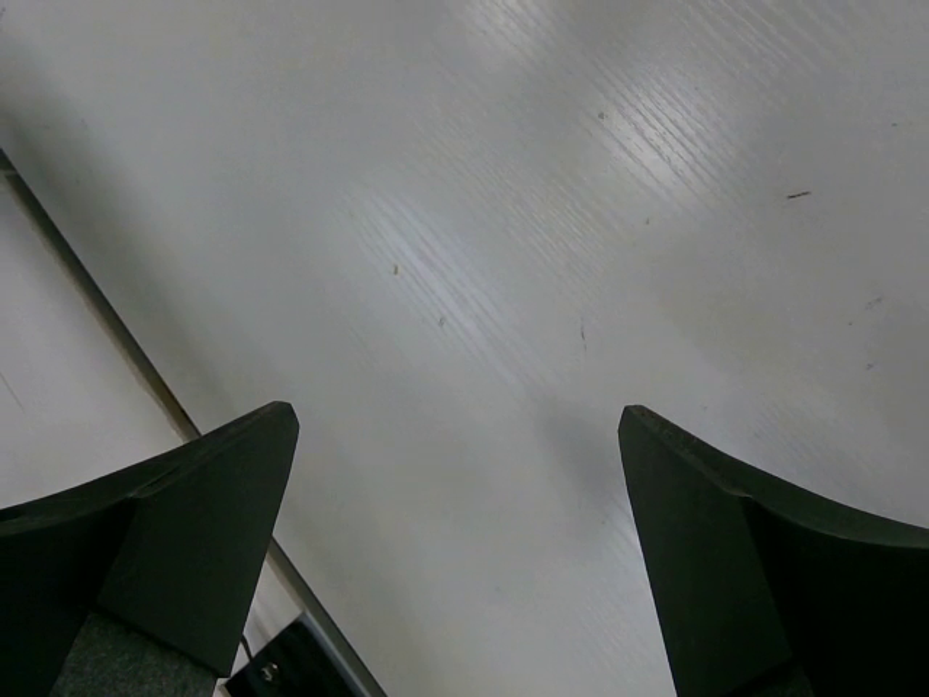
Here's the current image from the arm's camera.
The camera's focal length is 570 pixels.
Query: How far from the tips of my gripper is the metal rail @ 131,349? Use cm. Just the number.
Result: 34.7
